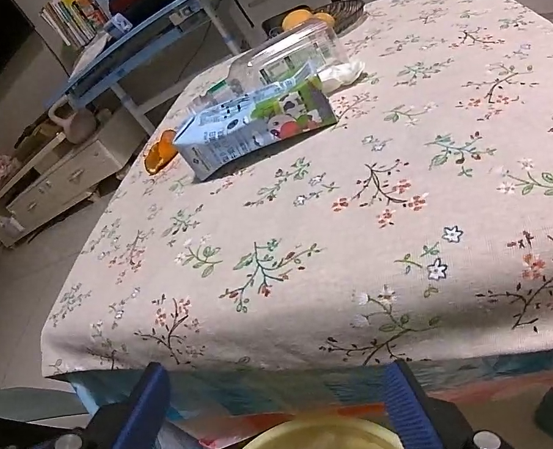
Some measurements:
> Guess how far the floral-clothed table at (461, 207) is from the lens. [centimeters] Leave out the unit.
15.9
> Which one is closer to the lens, the point at (138, 294) or the blue desk at (143, 36), in this image?
point at (138, 294)
> What's the z-distance of the blue-white carton at (253, 127) from the camera (centimeters)? Leave out the unit.
27.1
